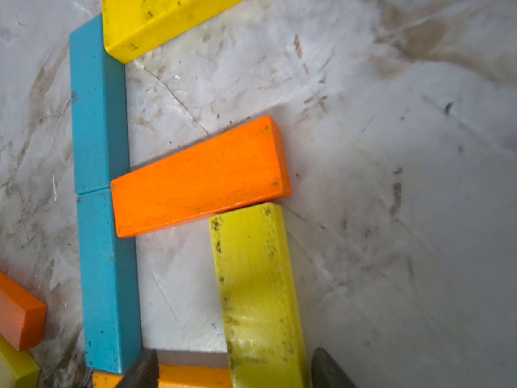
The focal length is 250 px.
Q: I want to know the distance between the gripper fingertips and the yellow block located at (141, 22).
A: 15.0 centimetres
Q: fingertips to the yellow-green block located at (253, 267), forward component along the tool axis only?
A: 1.4 centimetres
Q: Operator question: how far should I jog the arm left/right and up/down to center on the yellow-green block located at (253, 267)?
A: Right 0.6 centimetres; up 3.1 centimetres
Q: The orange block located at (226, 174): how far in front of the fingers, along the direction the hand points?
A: 3.5 centimetres
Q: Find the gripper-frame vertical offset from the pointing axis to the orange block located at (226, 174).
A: Up 5.8 centimetres
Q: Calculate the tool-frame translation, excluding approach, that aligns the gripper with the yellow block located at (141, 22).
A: Left 4.7 centimetres; up 11.4 centimetres
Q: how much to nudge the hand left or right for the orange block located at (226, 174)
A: Left 0.4 centimetres
